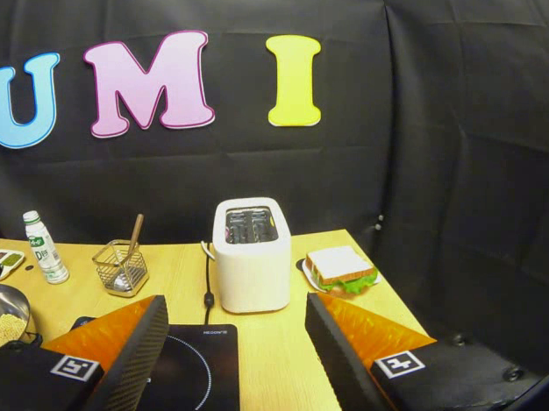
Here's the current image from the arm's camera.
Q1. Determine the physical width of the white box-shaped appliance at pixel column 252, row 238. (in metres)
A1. approximately 0.113 m

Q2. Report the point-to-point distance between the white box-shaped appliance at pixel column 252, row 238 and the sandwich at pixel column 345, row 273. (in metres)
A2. approximately 0.187 m

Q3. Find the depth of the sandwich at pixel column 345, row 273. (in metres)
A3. approximately 0.450 m

